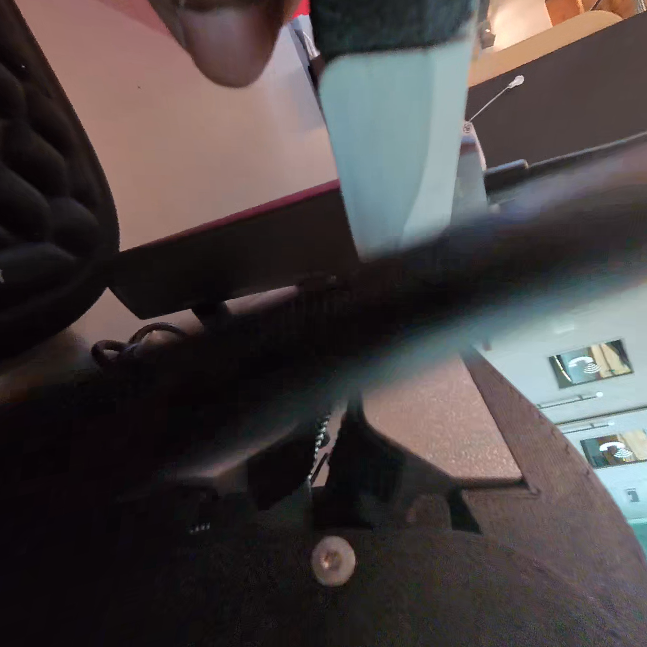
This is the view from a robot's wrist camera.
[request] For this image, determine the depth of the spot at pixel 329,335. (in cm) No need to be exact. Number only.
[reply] 7
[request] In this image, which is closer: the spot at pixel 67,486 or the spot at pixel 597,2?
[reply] spot at pixel 67,486
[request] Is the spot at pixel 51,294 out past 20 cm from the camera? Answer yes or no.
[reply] no
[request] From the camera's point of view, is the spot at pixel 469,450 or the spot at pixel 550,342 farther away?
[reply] spot at pixel 550,342
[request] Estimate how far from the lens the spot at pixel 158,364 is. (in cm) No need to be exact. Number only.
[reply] 9
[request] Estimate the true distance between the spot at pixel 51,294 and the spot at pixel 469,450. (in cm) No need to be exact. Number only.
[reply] 11
